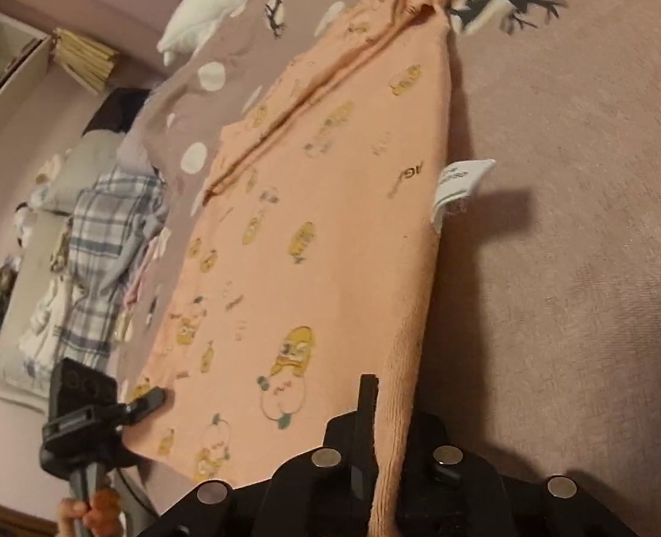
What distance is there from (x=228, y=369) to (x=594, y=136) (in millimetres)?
198

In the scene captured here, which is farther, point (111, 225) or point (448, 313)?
point (111, 225)

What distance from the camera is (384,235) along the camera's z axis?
131 millimetres

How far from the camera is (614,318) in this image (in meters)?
0.058

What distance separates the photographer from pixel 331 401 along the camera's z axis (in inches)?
4.78

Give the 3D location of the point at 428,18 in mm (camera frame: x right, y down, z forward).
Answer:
(55, -159, 187)

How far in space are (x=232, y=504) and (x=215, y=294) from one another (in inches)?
8.39

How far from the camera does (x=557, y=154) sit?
8.2 cm

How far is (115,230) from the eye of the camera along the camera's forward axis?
3.138ft

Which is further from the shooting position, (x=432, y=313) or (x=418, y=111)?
(x=418, y=111)

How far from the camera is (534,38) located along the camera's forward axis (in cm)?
10.2

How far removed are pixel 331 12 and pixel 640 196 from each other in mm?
492

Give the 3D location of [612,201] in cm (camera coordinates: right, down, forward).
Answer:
(6.2, -1.6, 6.4)

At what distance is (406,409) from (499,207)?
5.9 centimetres

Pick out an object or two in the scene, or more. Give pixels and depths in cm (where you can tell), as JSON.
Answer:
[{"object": "bedspread", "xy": [649, 299], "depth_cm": 5.3}, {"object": "white care label", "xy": [458, 185]}]

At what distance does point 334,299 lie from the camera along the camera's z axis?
14.3 cm

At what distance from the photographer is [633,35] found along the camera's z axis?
0.222 feet

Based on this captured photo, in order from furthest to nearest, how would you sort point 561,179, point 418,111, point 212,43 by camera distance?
1. point 212,43
2. point 418,111
3. point 561,179
